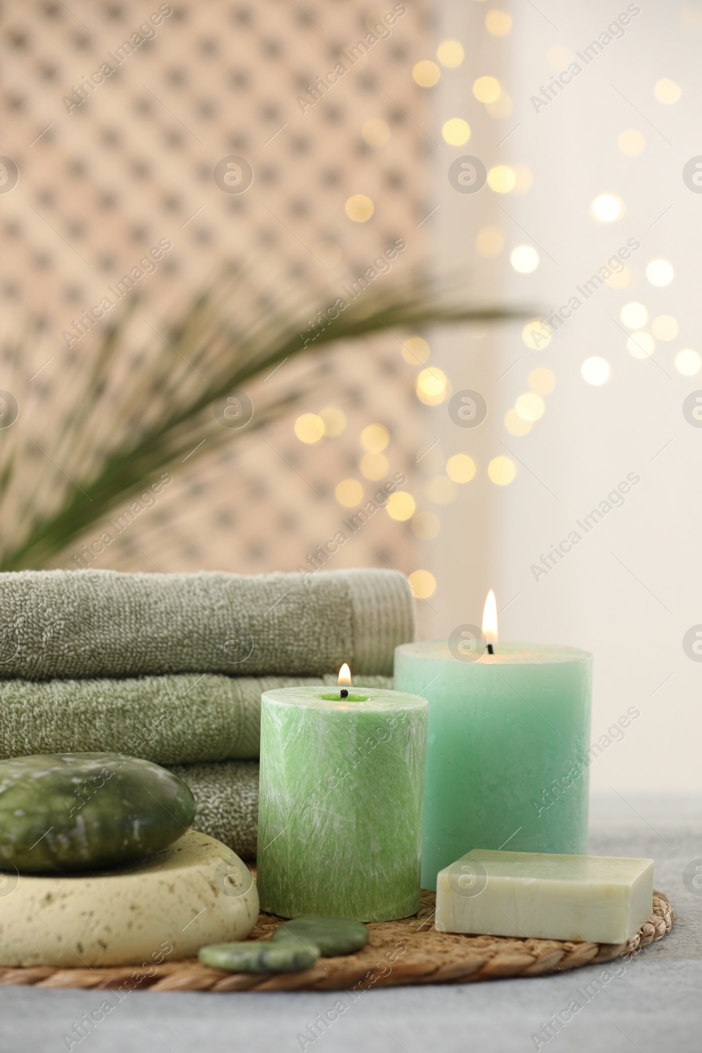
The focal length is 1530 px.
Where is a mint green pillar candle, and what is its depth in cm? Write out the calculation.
Pixel: (502, 749)
Endpoints: (496, 643), (506, 848)
Size in pixels = sqrt((506 - 496)**2 + (848 - 643)**2) = 205 px
True size ~ 8.3 cm
Depth = focal length * true size / size in pixels = 1530 * 8.3 / 205 = 61.9 cm
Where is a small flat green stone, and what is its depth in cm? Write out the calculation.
Pixel: (260, 956)
Endpoints: (198, 956), (319, 955)
Size in pixels = sqrt((319 - 198)**2 + (956 - 955)**2) = 121 px
True size ~ 4.0 cm
Depth = focal length * true size / size in pixels = 1530 * 4.0 / 121 = 50.6 cm
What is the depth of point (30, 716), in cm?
62.5
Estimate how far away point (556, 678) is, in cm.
62.0
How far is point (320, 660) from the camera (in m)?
0.691
